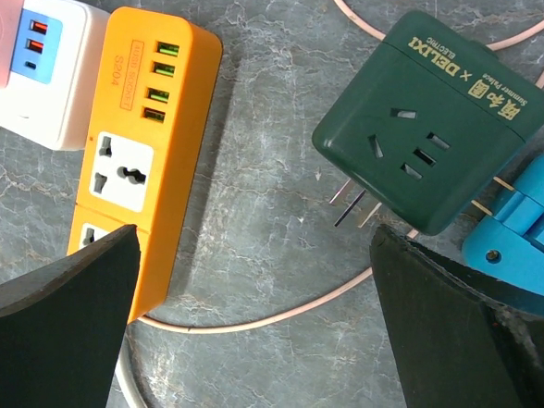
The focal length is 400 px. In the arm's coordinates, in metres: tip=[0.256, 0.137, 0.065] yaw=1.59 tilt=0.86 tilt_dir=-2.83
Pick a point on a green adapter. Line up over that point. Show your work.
Green adapter: at (436, 114)
Spot straight below the gripper: (292, 212)
Error right in the picture ≈ 0.062 m
Error up in the picture ≈ 0.041 m
Picture right, in the arm's axes = (cos(yaw), sin(yaw)) = (cos(1.59), sin(1.59)) = (-0.019, 1.000)
Picture up, in the arm's axes = (-sin(yaw), cos(yaw)) = (-1.000, -0.019)
Move = error right × picture right + error up × picture up = 0.062 × (-0.019, 1.000) + 0.041 × (-1.000, -0.019) = (-0.042, 0.061) m
New position = tip + move = (0.256, 0.137) + (-0.042, 0.061) = (0.214, 0.198) m
Distance to move = √((-0.042)² + 0.061²) = 0.074 m
Lined up already (within 0.02 m)? 0.074 ≥ 0.02, so no
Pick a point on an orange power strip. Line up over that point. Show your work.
Orange power strip: at (161, 52)
Spot straight below the gripper: (292, 212)
Error right in the picture ≈ -0.056 m
Error up in the picture ≈ 0.077 m
Picture right, in the arm's axes = (cos(yaw), sin(yaw)) = (cos(1.59), sin(1.59)) = (-0.019, 1.000)
Picture up, in the arm's axes = (-sin(yaw), cos(yaw)) = (-1.000, -0.019)
Move = error right × picture right + error up × picture up = -0.056 × (-0.019, 1.000) + 0.077 × (-1.000, -0.019) = (-0.076, -0.057) m
New position = tip + move = (0.256, 0.137) + (-0.076, -0.057) = (0.180, 0.080) m
Distance to move = √((-0.076)² + (-0.057)²) = 0.095 m
Lined up already (within 0.02 m)? 0.095 ≥ 0.02, so no
